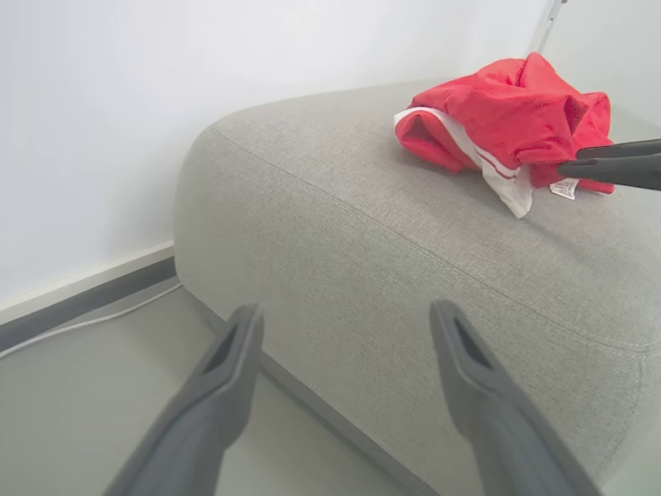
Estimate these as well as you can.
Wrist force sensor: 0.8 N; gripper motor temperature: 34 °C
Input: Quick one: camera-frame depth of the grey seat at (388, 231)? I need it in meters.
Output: 0.365
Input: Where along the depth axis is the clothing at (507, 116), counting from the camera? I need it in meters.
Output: 0.352
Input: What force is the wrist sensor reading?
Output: The wrist force sensor reads 0.8 N.
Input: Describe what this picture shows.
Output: A crumpled red and white cloth item lies on a grey upholstered seat beside a white wall, with dark gripper fingers in view and a white cable on the floor.
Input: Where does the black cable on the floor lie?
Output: The cable on the floor is white, not black, and it lies near the base of the wall at the left.
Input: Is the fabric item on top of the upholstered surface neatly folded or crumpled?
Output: It is crumpled.
